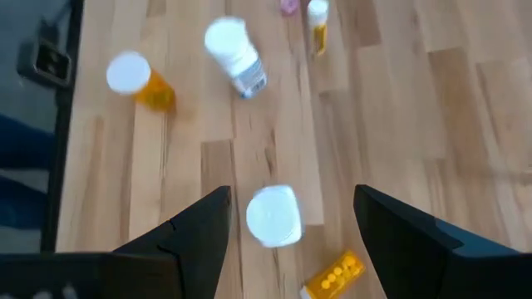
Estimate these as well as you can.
### longest dimension the white bottle @ (229, 46)
Use cm. Return JSON.
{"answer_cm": 9.3}

### How wide does the hand have to open to take the white cap @ (128, 69)? Use cm. Return JSON.
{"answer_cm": 4.6}

### What's the distance from my viewpoint to the white cap @ (128, 69)? Use cm. Return JSON.
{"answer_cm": 27.4}

### Estimate depth: the white bottle @ (229, 46). Use cm. Return JSON.
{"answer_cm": 23.8}

